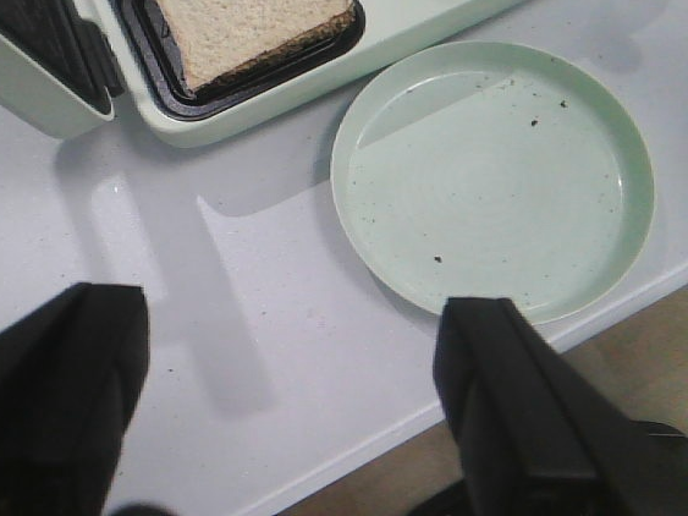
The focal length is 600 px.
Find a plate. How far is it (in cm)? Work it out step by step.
Pixel: (494, 174)
Opposite edges: (331, 164), (652, 195)
Apparent size = sqrt((652 - 331)^2 + (195 - 164)^2) = 322 px
Actual size ≈ 18.3 cm
Depth = focal length * actual size / apparent size = 600 * 18.3 / 322 = 34.1 cm
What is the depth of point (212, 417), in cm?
33.8
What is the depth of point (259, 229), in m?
0.378
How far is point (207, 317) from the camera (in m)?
0.360
